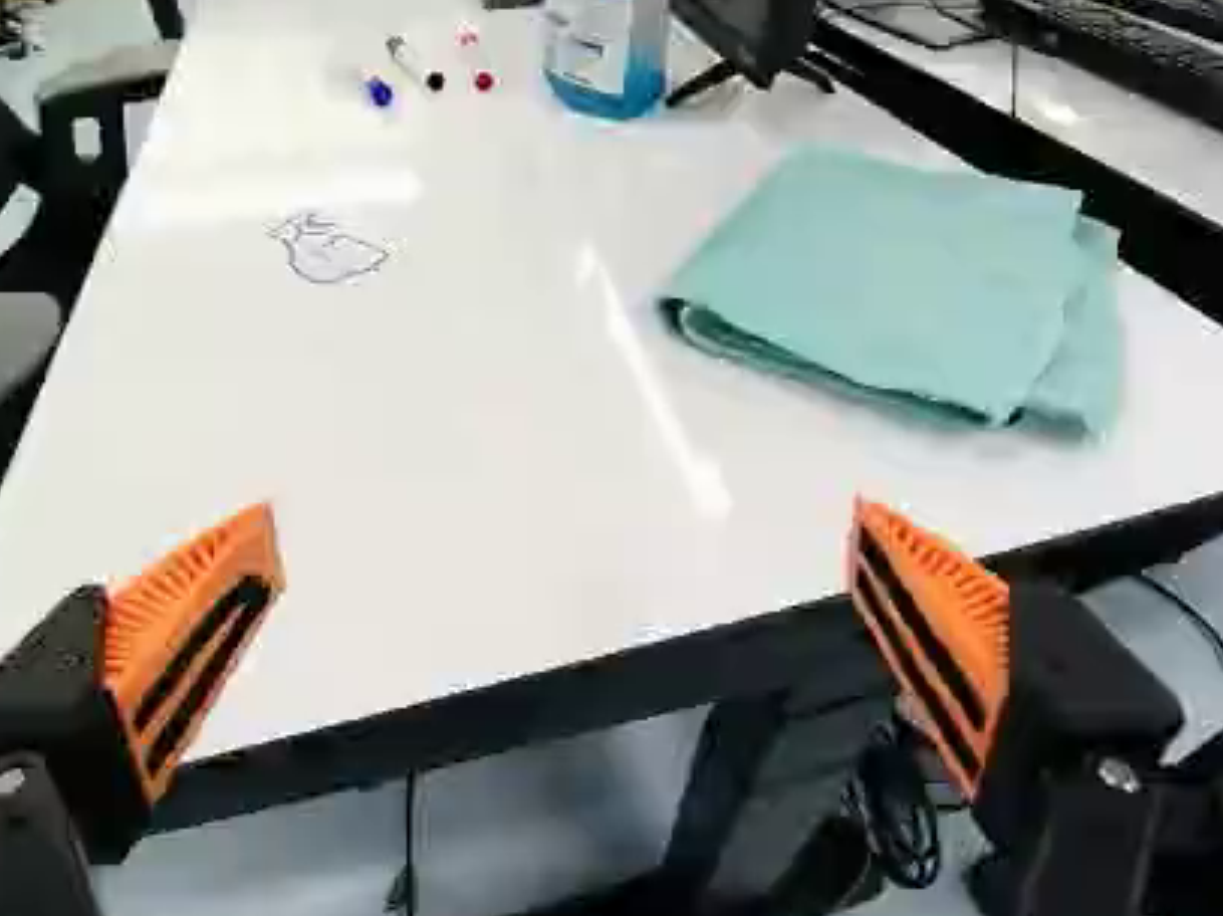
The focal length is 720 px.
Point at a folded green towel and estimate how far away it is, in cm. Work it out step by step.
Position in the image: (893, 284)
Edges: (693, 250), (1118, 323)
Size in pixels = √((1118 - 693)² + (323 - 250)²) = 431 px
Physical size ≈ 21.6 cm
Depth = focal length · physical size / size in pixels = 720 · 21.6 / 431 = 36.1 cm
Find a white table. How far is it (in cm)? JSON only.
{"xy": [441, 366], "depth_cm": 35.5}
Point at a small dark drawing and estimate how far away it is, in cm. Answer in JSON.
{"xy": [335, 254], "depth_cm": 43.3}
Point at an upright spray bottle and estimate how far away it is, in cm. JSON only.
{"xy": [606, 37], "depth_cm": 55.4}
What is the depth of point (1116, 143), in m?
0.548
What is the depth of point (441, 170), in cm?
52.1
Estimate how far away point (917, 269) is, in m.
0.386
